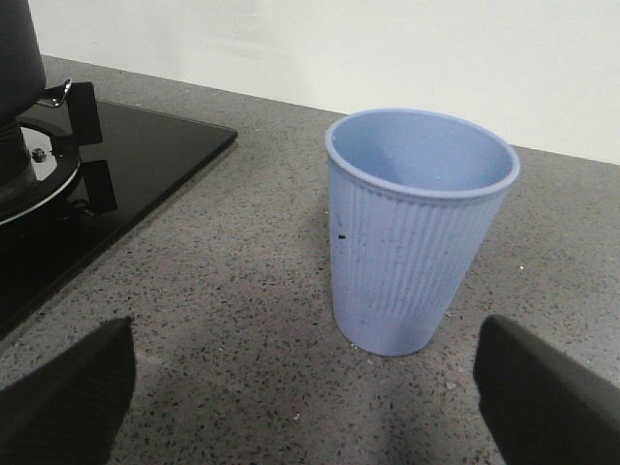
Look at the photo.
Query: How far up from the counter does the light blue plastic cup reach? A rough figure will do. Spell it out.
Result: One hundred nine millimetres.
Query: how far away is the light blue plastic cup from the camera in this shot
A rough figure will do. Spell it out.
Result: One hundred seventy-three millimetres.
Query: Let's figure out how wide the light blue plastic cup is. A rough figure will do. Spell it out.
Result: Sixty-seven millimetres.
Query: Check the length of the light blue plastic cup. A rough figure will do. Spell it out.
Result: One hundred eighteen millimetres.
